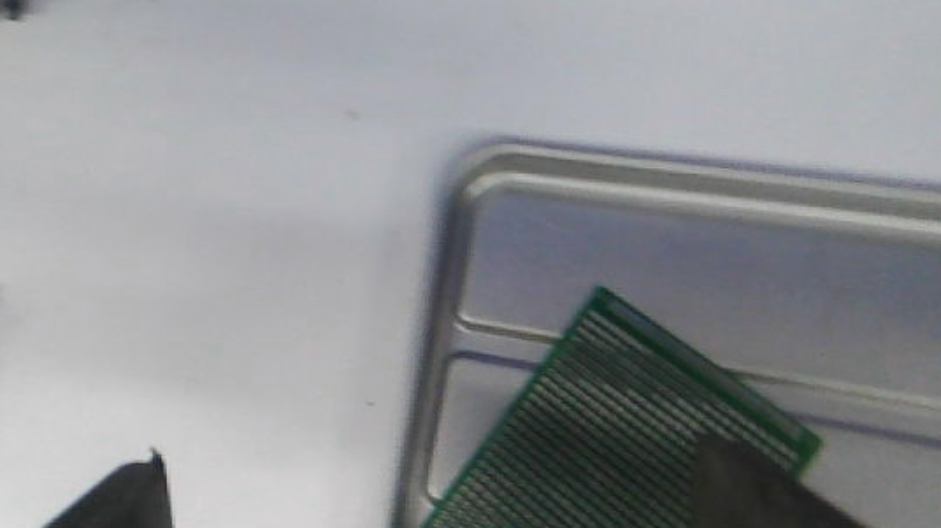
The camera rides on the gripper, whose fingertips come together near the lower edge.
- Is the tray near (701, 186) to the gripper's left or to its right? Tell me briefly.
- Looks like right.
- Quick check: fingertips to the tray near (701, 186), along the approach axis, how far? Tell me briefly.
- 113 mm or so.
